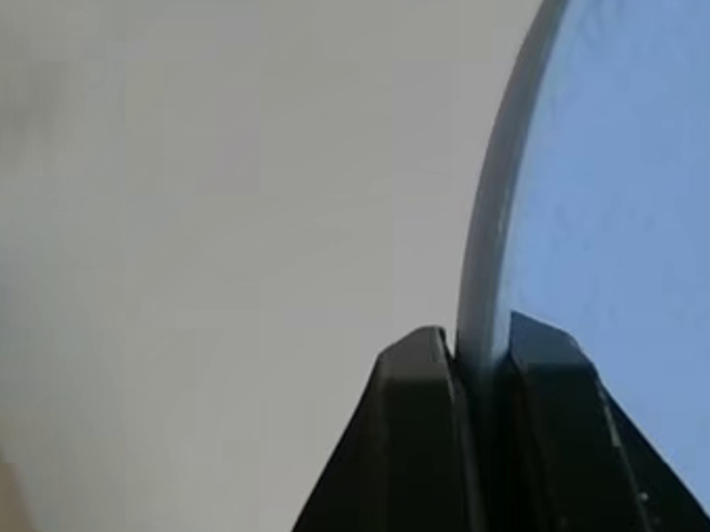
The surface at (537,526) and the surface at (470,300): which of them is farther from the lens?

The surface at (470,300)

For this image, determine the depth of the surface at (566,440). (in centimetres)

Roughly 7.1 centimetres

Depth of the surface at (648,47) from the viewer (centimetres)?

Roughly 12.7 centimetres

